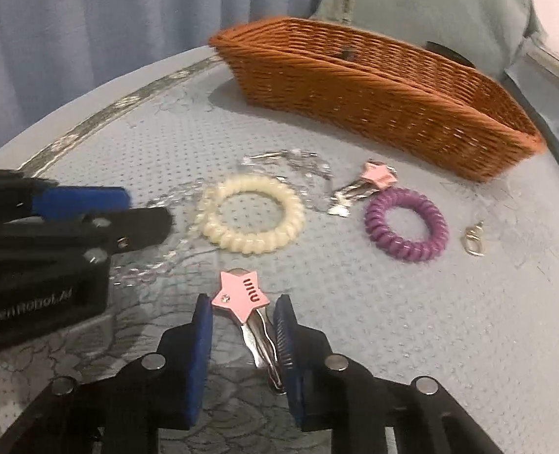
Q1. Is the spot at pixel (234, 28) nearer the camera than the spot at pixel (407, 93), or is it the reverse?
A) the spot at pixel (407, 93) B) the spot at pixel (234, 28)
A1. A) the spot at pixel (407, 93)

Q2. Is the spot at pixel (308, 43) set back farther from the camera than the spot at pixel (292, 87)?
A) No B) Yes
A2. B) Yes

Q3. What is the Euclidean distance between the spot at pixel (495, 332) and the spot at pixel (447, 9)?
A) 78.1 inches B) 45.0 inches
A3. B) 45.0 inches

